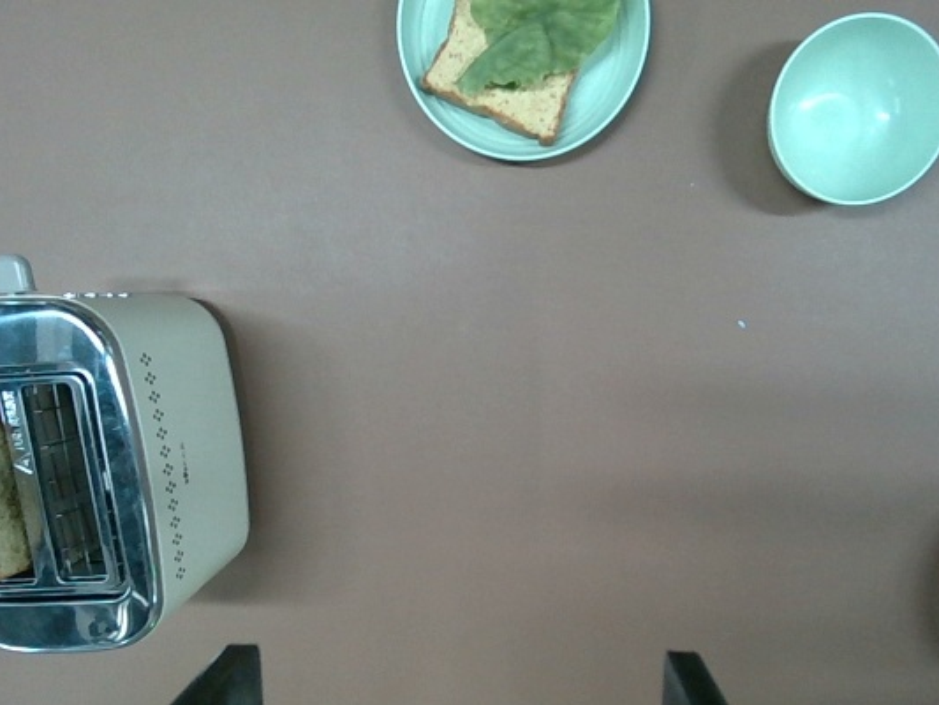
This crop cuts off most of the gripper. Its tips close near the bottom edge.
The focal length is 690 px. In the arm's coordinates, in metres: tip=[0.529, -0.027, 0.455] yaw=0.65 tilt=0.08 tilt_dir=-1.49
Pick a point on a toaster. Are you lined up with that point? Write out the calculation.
Toaster: pixel (110, 386)
Spot straight below the gripper: (516, 420)
Offset right in the image ≈ -0.259 m
Offset up in the image ≈ 0.052 m
Image right, in the arm's axes = (cos(yaw), sin(yaw)) = (cos(0.65), sin(0.65)) = (0.796, 0.605)
Image up, in the arm's axes = (-sin(yaw), cos(yaw)) = (-0.605, 0.796)
Move = offset right · image right + offset up · image up = -0.259 · (0.796, 0.605) + 0.052 · (-0.605, 0.796) = (-0.238, -0.115) m
Goal = tip + move = (0.529, -0.027) + (-0.238, -0.115) = (0.291, -0.142) m
Distance to move = √((-0.238)² + (-0.115)²) = 0.264 m
Lined up (within 0.02 m)? 0.264 ≥ 0.02, so no
